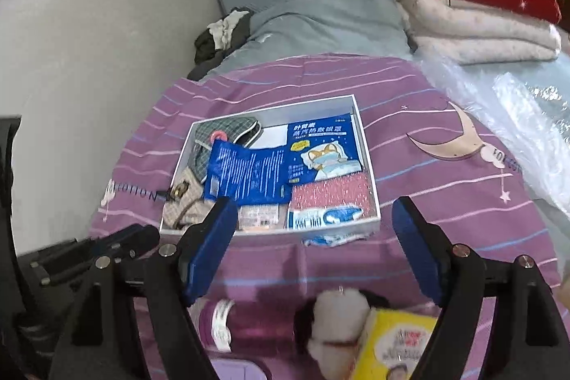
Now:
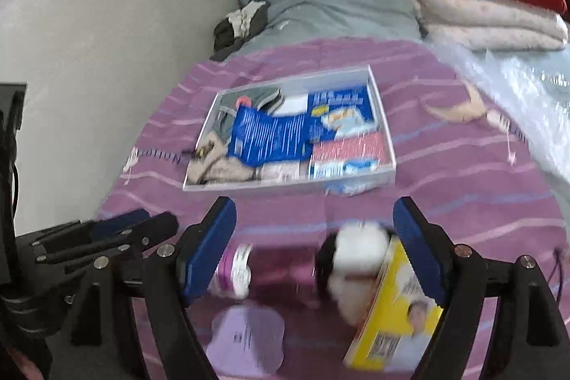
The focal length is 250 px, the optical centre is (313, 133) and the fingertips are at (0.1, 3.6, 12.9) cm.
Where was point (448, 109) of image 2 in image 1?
[438, 143]
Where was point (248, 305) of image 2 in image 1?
[231, 358]
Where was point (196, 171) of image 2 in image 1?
[172, 214]
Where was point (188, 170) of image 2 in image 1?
[164, 213]
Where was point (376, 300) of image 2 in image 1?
[357, 362]
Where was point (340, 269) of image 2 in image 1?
[319, 335]
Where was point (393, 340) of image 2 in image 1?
out of view
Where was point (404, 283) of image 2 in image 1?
[384, 350]
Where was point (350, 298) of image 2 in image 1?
[330, 361]
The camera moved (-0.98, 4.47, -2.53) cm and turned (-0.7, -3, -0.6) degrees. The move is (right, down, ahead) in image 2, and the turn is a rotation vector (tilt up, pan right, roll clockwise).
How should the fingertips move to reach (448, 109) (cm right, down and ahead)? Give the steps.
Match in image 1: (438, 143)
Lens distortion: too large to triangulate
Depth ≈ 30.0 cm
Right of the camera ≈ 18.0 cm
Down from the camera ≈ -3.2 cm
From the fingertips = (right, down, depth) - fingertips = (18.0, -3.2, 30.0) - (0.1, 3.6, 12.9) = (17.9, -6.8, 17.1) cm
If I closed now, would that point be between the fingertips? no
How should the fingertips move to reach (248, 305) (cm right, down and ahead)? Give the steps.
Match in image 1: (231, 358)
Lens distortion: too large to triangulate
Depth ≈ 17.3 cm
Right of the camera ≈ -5.7 cm
Down from the camera ≈ 15.0 cm
From the fingertips = (right, down, depth) - fingertips = (-5.7, 15.0, 17.3) - (0.1, 3.6, 12.9) = (-5.8, 11.4, 4.4) cm
If I closed now, would that point be between the fingertips? no
